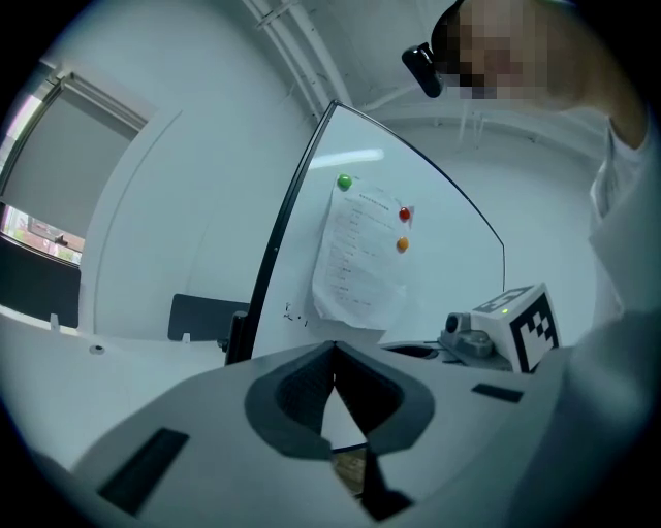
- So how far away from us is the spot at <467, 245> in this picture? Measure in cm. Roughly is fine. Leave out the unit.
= 46
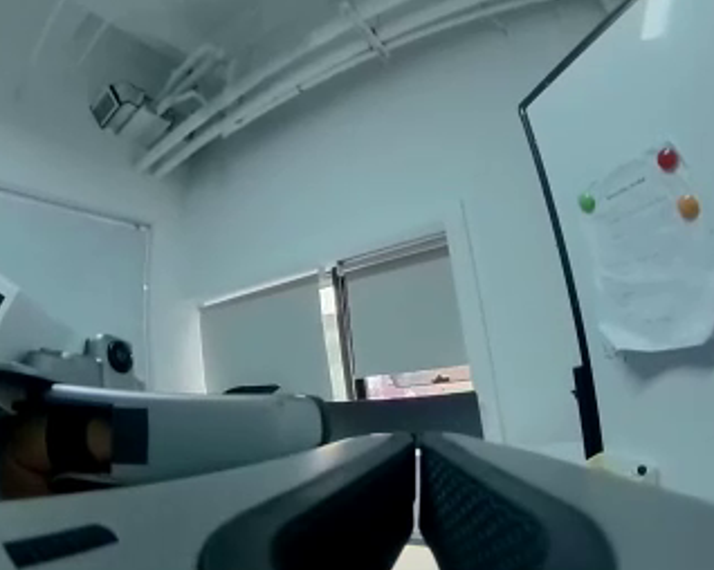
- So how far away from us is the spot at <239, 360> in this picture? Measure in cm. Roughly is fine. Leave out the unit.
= 239
